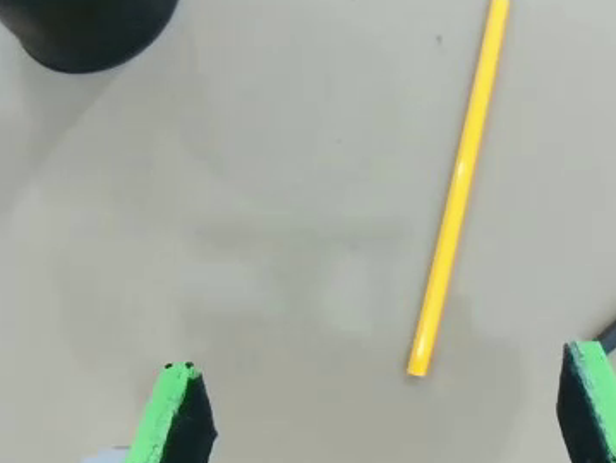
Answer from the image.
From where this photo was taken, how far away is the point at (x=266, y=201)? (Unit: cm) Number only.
24.8
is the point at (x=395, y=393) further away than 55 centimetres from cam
no
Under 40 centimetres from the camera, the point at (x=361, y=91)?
yes
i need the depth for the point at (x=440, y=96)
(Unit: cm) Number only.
25.3
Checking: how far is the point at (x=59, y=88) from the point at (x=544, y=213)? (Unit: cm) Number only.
21.4
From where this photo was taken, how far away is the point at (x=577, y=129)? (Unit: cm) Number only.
25.4
